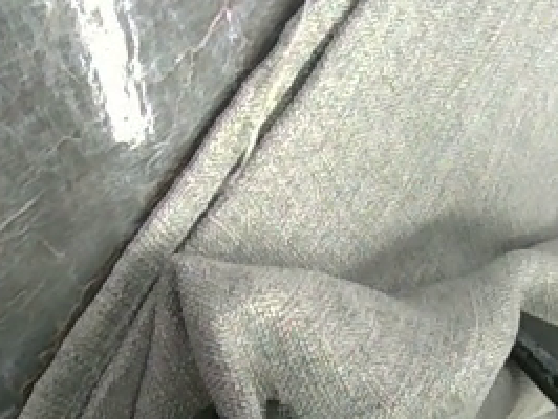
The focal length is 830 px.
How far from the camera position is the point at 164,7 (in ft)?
0.43

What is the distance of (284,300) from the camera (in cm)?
15.1

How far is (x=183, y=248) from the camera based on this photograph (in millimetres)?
149

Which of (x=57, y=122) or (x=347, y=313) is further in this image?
(x=347, y=313)

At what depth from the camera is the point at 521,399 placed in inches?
12.52

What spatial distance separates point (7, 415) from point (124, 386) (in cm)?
2.3

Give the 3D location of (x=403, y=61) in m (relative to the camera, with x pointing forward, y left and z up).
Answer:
(0.186, -0.027, 0.032)

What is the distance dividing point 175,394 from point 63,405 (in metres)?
0.02

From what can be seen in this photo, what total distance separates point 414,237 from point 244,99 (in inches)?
3.08

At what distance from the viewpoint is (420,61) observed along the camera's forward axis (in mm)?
191

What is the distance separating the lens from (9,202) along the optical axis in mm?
119

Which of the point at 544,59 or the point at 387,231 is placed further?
the point at 544,59

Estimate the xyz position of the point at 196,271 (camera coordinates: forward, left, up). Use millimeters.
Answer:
(148, 15, -11)

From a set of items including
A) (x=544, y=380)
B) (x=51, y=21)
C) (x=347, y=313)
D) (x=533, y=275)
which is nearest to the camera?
(x=51, y=21)

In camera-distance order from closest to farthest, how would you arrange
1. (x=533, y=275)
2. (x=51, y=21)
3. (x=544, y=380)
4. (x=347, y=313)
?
(x=51, y=21) < (x=347, y=313) < (x=544, y=380) < (x=533, y=275)

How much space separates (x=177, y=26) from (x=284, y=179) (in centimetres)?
4.2

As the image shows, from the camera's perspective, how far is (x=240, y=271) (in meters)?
0.15

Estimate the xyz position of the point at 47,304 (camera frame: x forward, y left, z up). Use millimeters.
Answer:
(129, 37, -15)

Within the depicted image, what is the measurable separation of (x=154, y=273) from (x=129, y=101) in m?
0.03

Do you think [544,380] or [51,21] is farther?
[544,380]

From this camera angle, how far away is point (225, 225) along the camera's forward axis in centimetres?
15.5

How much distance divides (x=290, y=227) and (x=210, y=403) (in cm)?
4.0

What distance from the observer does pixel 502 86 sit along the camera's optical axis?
0.23 metres
